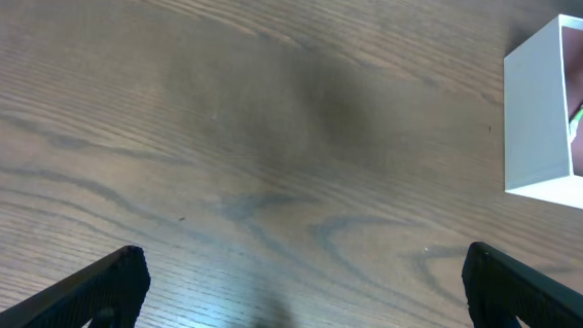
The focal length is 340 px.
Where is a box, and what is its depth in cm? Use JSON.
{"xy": [558, 69], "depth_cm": 34.7}
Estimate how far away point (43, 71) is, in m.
0.376
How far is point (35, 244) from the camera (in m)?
0.324
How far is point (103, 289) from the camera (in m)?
0.075
